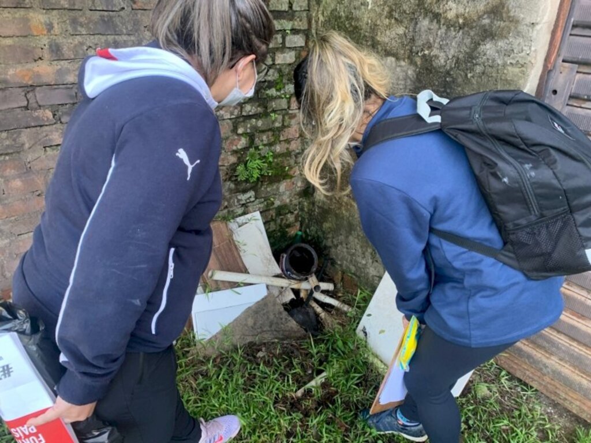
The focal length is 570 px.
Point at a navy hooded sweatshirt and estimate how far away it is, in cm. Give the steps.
Location: (125, 216)
Edge pixels: (83, 401), (161, 50)
Size in the image = √((161 − 83)² + (401 − 50)²) = 360 px
Actual size ≈ 62.9 cm
Distance = focal length × actual size / size in the image = 570 × 62.9 / 360 = 99.6 cm
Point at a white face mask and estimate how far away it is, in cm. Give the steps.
Location: (239, 93)
Edge pixels: (225, 105), (256, 75)
Size in the image = √((256 − 225)² + (105 − 75)²) = 43 px
Actual size ≈ 9.2 cm
Distance = focal length × actual size / size in the image = 570 × 9.2 / 43 = 122.0 cm
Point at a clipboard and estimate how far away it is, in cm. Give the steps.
Location: (397, 371)
Edge pixels: (380, 412), (416, 319)
Size in the image = √((416 − 380)² + (412 − 319)²) = 100 px
Actual size ≈ 27.8 cm
Distance = focal length × actual size / size in the image = 570 × 27.8 / 100 = 158.5 cm
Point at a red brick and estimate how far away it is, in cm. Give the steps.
Location: (55, 95)
Edge pixels: (34, 95), (75, 94)
Size in the image = √((75 − 34)² + (95 − 94)²) = 41 px
Actual size ≈ 11.7 cm
Distance = focal length × actual size / size in the image = 570 × 11.7 / 41 = 162.7 cm
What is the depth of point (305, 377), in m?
1.946
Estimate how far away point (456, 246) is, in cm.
121.5
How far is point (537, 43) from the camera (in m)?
1.448
